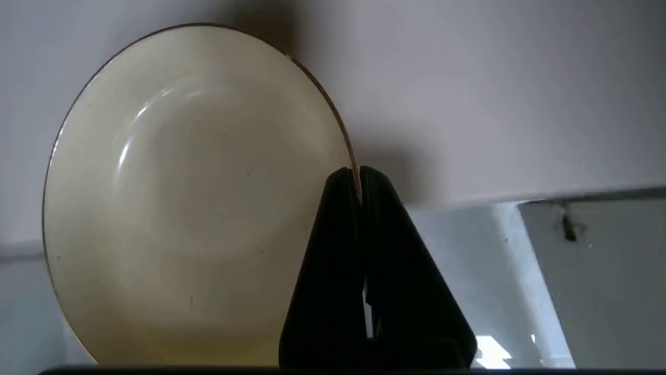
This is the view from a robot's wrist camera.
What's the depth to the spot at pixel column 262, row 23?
I'd say 17.5 centimeters.

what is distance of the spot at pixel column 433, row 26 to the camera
Roughly 15.6 centimeters from the viewpoint.

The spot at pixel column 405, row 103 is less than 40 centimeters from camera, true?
yes

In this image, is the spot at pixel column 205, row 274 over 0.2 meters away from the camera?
no

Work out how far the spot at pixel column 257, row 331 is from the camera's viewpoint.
15.8 centimeters or so.

